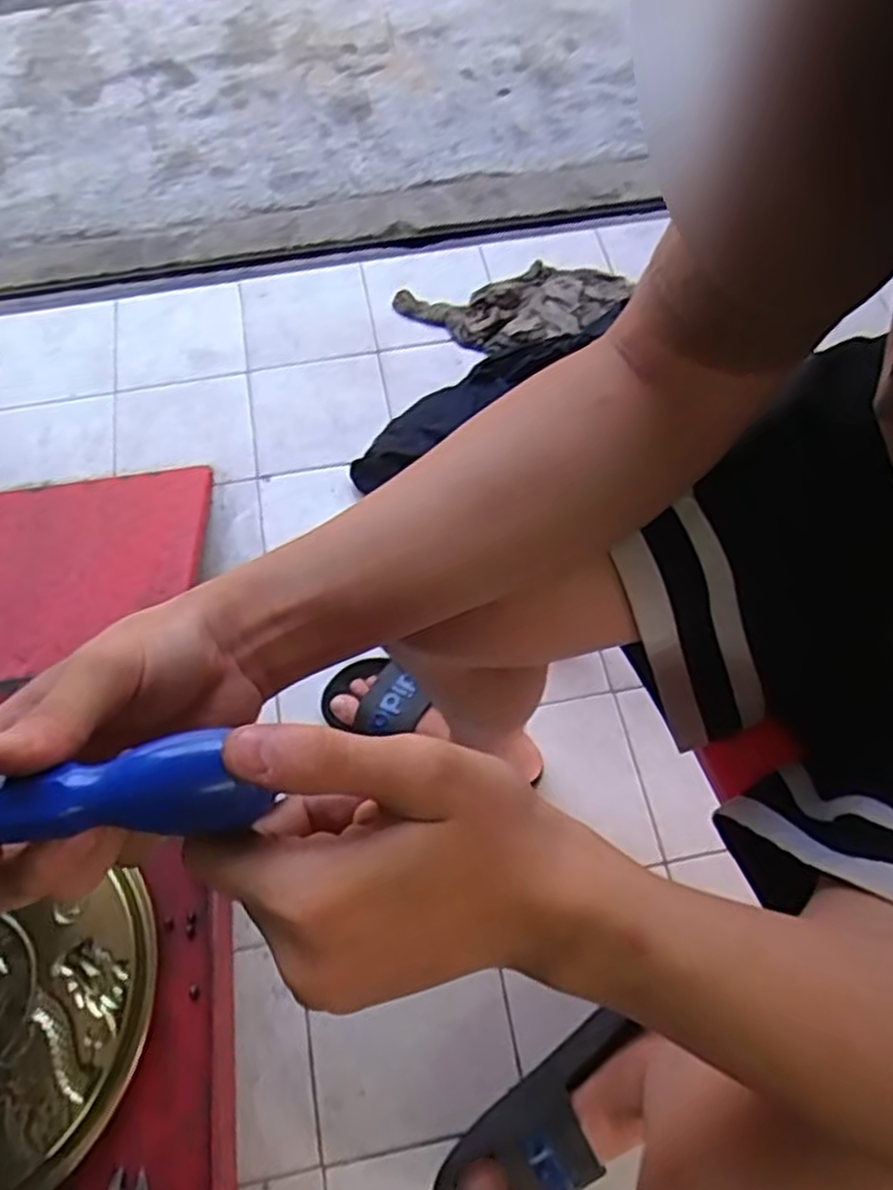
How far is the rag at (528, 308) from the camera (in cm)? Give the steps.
Edges: (412, 321), (625, 277)
Physical size ≈ 33.3 cm
Apparent size = √((625 − 412)² + (321 − 277)²) = 217 px
Focal length ≈ 770 px
Depth = focal length × physical size ÷ apparent size = 770 × 33.3 ÷ 217 = 118.2 cm
